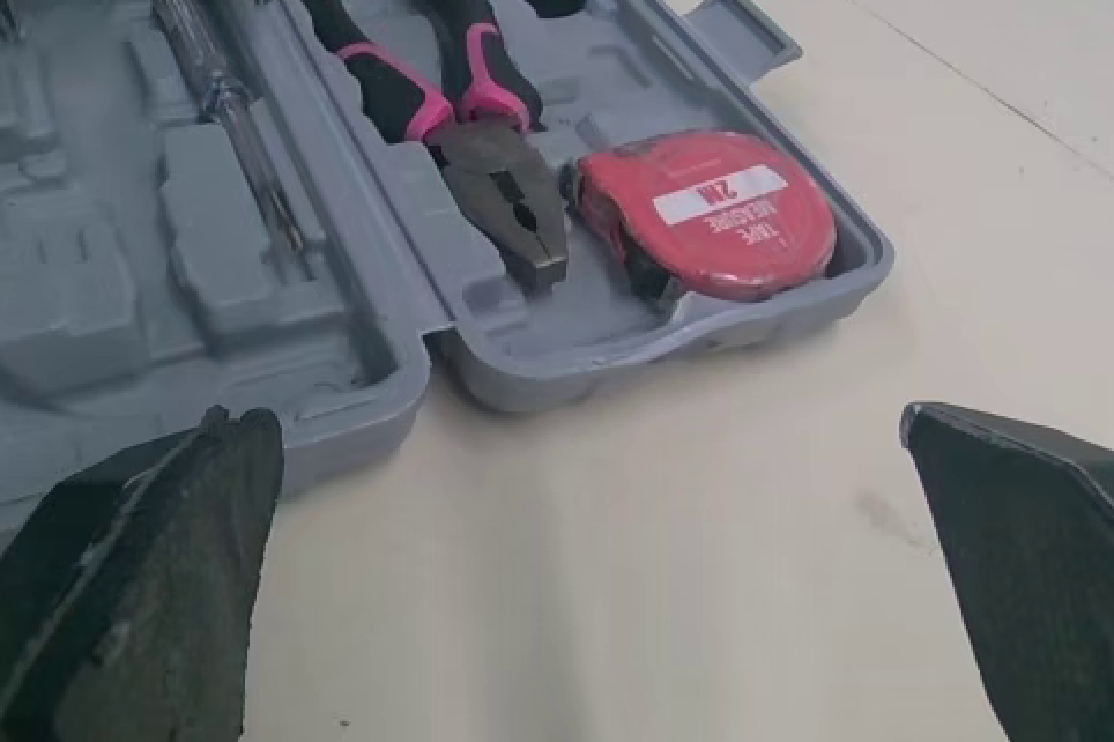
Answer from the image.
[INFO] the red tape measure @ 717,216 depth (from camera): 23.5 centimetres.
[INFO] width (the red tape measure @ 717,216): 6.7 centimetres.
